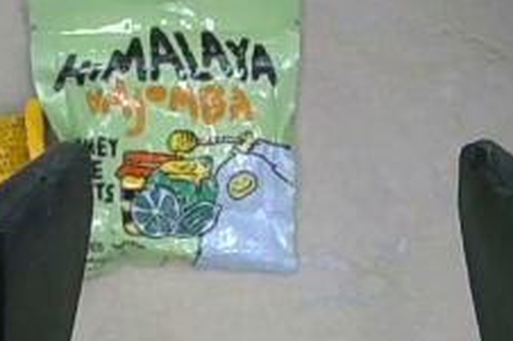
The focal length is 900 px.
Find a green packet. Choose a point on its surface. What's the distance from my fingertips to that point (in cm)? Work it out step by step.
Where the fingertips would meet: at (273, 159), depth ≈ 15.0 cm
Green packet: at (171, 73), depth ≈ 29.4 cm
Forward = object depth - fingertip depth = 29.4 - 15.0 = 14.4 cm
Right of the fingertips ≈ -3.5 cm
Down from the fingertips ≈ -1.3 cm
Total distance = √(forward² + right² + down²) = √(14.4² + (-3.5)² + (-1.3)²) = 14.9 cm
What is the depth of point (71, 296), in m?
0.135
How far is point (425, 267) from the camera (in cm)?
31.3
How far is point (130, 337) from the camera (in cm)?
30.0
